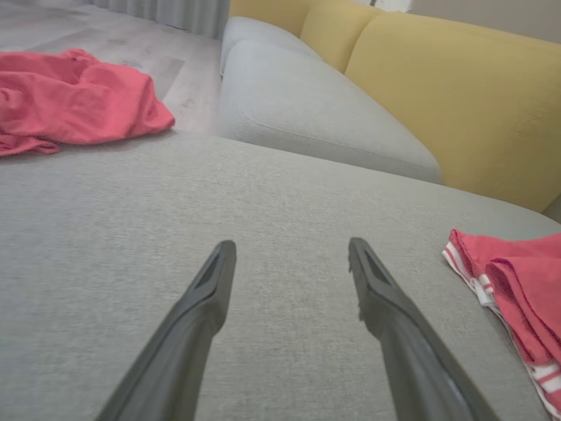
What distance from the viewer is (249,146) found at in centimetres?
40.5

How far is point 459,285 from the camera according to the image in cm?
25.2

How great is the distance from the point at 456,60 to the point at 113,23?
277.0cm

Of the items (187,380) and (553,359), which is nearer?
(187,380)

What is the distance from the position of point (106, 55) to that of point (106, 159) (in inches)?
74.55

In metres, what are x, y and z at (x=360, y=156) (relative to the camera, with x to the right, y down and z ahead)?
(0.182, -0.122, 0.647)

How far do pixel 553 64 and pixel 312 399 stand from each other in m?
0.824

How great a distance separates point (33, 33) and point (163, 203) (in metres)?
2.262

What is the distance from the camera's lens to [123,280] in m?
0.174

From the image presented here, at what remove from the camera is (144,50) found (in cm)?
202.9

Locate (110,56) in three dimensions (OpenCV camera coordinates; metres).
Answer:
(-1.007, -0.912, 1.723)

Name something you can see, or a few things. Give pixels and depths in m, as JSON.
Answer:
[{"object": "yellow backrest", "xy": [471, 99], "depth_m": 0.733}]

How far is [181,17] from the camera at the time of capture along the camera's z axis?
308.9cm

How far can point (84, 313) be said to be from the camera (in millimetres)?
153

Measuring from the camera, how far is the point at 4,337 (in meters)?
0.135

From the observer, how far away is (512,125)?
62.5cm

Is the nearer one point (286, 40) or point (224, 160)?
point (224, 160)

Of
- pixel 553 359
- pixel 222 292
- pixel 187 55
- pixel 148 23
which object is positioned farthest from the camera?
pixel 148 23
